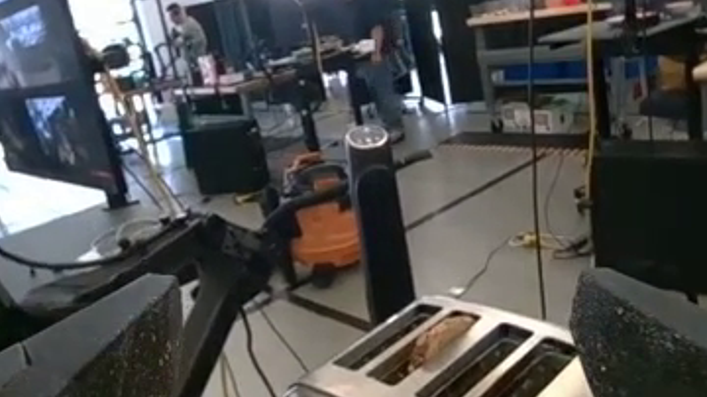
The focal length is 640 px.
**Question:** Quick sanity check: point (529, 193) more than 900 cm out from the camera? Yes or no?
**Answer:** no

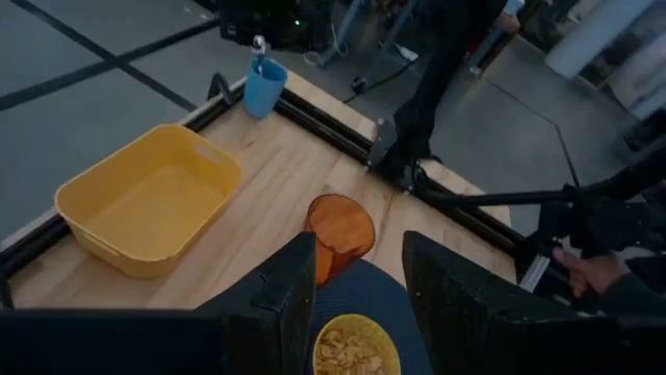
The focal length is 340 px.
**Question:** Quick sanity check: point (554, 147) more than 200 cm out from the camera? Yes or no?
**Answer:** yes

